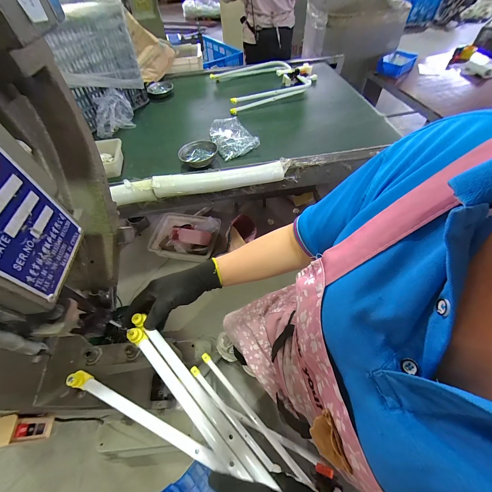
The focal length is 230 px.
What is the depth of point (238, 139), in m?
0.983
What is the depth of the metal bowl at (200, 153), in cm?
91.1
